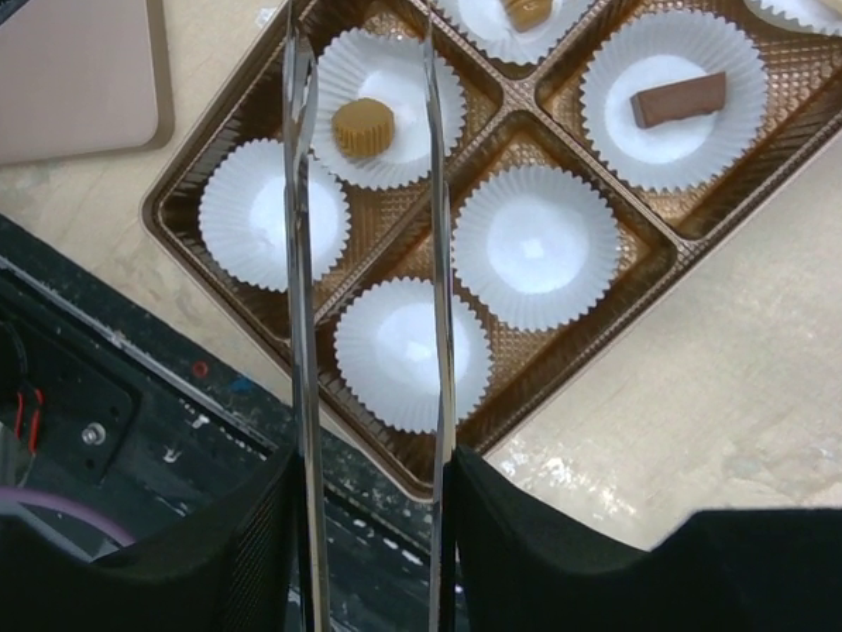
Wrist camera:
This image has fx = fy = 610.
If the camera were rotated 180 degrees about its viewing axis, would the paper cup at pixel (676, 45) appear to the left of the gripper?
Answer: yes
Which side should I shove the paper cup from, left or right, so it slides out of the frame across the closer side edge?
Answer: left
